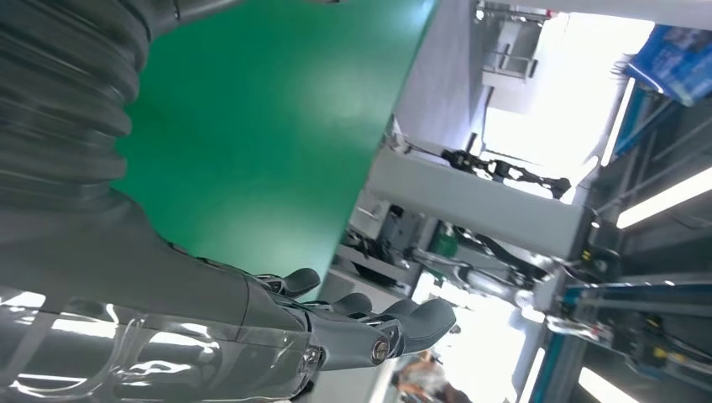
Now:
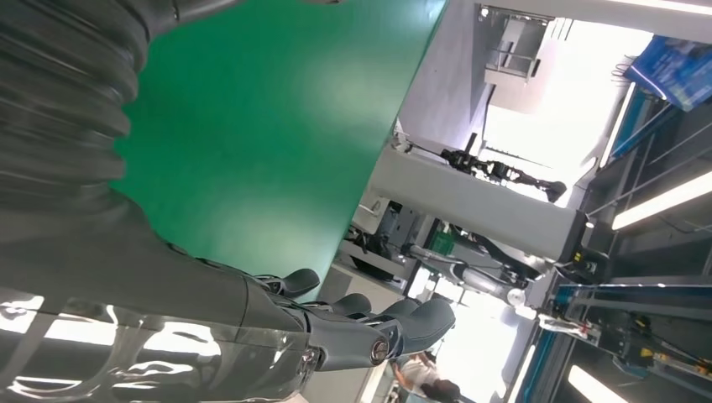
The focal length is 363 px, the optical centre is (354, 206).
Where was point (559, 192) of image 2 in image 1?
[564, 189]
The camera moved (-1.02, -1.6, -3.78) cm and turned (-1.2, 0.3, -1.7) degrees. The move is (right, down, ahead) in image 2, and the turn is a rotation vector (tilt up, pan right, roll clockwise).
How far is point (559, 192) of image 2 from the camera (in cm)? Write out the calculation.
Match in image 1: (564, 189)
Lens distortion: small
With the camera's turn undone = (564, 189) rotated by (1.2, -0.3, 1.7) degrees = (562, 188)
Shift in y = 188 - 192 = -4 px, too small to triangulate
Depth ≈ 149.0 cm
